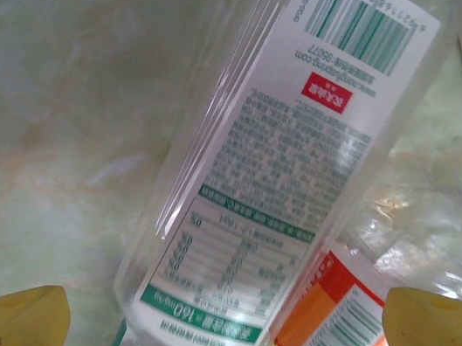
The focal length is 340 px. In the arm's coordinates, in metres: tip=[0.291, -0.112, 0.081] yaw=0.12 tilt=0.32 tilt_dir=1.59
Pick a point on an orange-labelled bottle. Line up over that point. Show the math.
Orange-labelled bottle: pixel (334, 328)
Spot straight below the gripper: (224, 272)
Offset right in the image ≈ 0.041 m
Offset up in the image ≈ -0.030 m
Image right, in the arm's axes = (cos(yaw), sin(yaw)) = (cos(0.12), sin(0.12)) = (0.993, 0.120)
Image up, in the arm's axes = (-sin(yaw), cos(yaw)) = (-0.120, 0.993)
Move = offset right × image right + offset up × image up = 0.041 × (0.993, 0.120) + (-0.030) × (-0.120, 0.993) = (0.044, -0.025) m
New position = tip + move = (0.291, -0.112) + (0.044, -0.025) = (0.335, -0.137) m
Length of the move = √(0.044² + (-0.025)²) = 0.051 m
Lined up already (within 0.02 m)? 0.051 ≥ 0.02, so no
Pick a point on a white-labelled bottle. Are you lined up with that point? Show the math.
White-labelled bottle: pixel (291, 167)
Spot straight below the gripper: (224, 272)
Offset right in the image ≈ 0.018 m
Offset up in the image ≈ 0.032 m
Image right, in the arm's axes = (cos(yaw), sin(yaw)) = (cos(0.12), sin(0.12)) = (0.993, 0.120)
Image up, in the arm's axes = (-sin(yaw), cos(yaw)) = (-0.120, 0.993)
Move = offset right × image right + offset up × image up = 0.018 × (0.993, 0.120) + 0.032 × (-0.120, 0.993) = (0.014, 0.034) m
New position = tip + move = (0.291, -0.112) + (0.014, 0.034) = (0.305, -0.078) m
Length of the move = √(0.014² + 0.034²) = 0.037 m
Lined up (within 0.02 m)? 0.037 ≥ 0.02, so no
